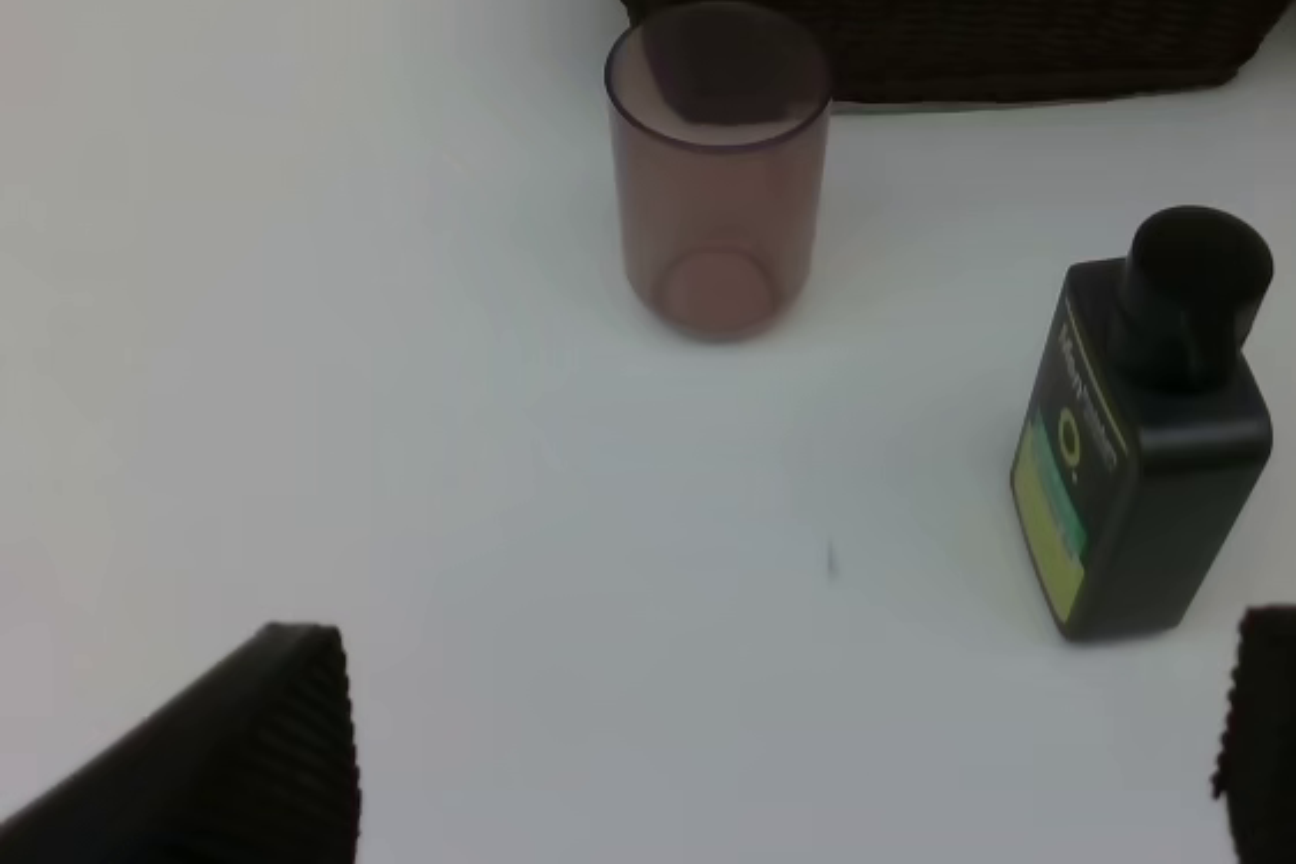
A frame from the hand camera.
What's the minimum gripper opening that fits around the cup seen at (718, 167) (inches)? Maybe 2.5 inches.
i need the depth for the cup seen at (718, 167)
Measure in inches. Maybe 15.8 inches.
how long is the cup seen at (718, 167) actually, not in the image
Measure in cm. My estimate is 11.0 centimetres.
